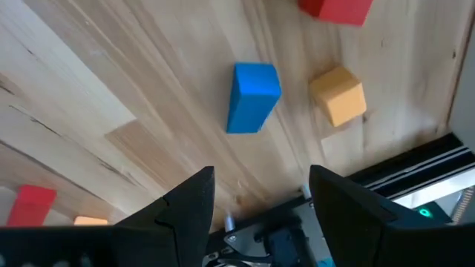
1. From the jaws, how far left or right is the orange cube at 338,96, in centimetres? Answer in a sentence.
The TCP must translate sideways to align with the orange cube at 338,96, by 6.0 centimetres right.
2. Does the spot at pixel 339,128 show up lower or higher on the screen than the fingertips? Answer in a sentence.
In the image, the spot at pixel 339,128 appears higher than the fingertips.
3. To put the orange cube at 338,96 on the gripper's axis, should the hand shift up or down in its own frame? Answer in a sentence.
In the gripper's frame, pointing straight at the orange cube at 338,96 requires the gripper to move up.
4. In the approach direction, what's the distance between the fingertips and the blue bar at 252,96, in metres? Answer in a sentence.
The remaining forward travel before the fingers are even with the blue bar at 252,96 is 0.068 metres.
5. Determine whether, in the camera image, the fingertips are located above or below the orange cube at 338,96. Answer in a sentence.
The fingertips appear below the orange cube at 338,96 in the camera image.
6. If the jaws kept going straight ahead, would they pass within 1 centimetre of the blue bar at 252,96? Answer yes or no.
No
